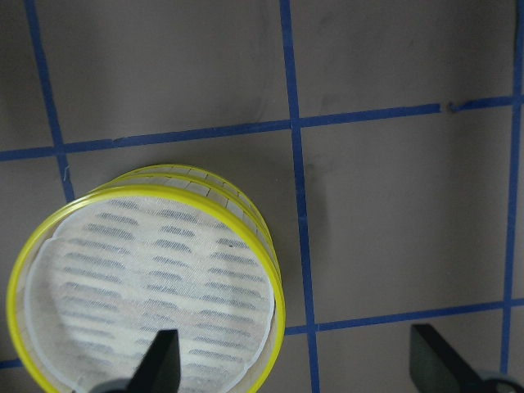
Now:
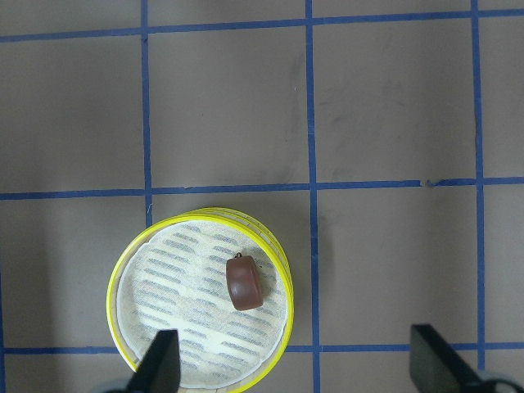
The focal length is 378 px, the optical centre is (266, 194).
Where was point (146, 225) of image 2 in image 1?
[64, 198]
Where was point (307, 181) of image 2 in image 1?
[286, 116]
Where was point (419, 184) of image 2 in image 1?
[438, 109]
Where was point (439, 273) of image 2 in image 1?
[461, 224]
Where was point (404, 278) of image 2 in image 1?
[418, 234]
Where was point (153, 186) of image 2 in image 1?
[66, 141]
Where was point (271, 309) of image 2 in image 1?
[251, 301]
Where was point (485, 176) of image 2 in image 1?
[522, 92]
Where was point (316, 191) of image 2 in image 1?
[300, 129]
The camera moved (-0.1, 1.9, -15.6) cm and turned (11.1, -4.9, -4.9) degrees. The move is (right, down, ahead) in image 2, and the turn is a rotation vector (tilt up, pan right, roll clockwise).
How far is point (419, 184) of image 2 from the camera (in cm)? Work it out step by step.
Same point in image 1: (438, 109)
Lens distortion: small
Without the rotation = (438, 109) rotated by (-11.1, 4.9, 4.9) degrees = (478, 198)
Disparity in x = 478 - 419 = 59 px
Pixels from centre = 478 - 266 = 212 px
Depth = (focal length · move right - pixels from centre · move ahead) / disparity = (378 · (-0.1) - 212 · (-15.6)) / 59 = (-37.8 - (-3307.2)) / 59 = 3269.4 / 59 = 55.4 cm
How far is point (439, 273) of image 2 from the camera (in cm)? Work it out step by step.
Same point in image 1: (461, 224)
Lens distortion: small
Without the rotation = (461, 224) rotated by (-11.1, 4.9, 4.9) degrees = (506, 323)
Disparity in x = 506 - 439 = 67 px
Pixels from centre = 506 - 266 = 240 px
Depth = (focal length · move right - pixels from centre · move ahead) / disparity = (378 · (-0.1) - 240 · (-15.6)) / 67 = (-37.8 - (-3744)) / 67 = 3706.2 / 67 = 55.3 cm
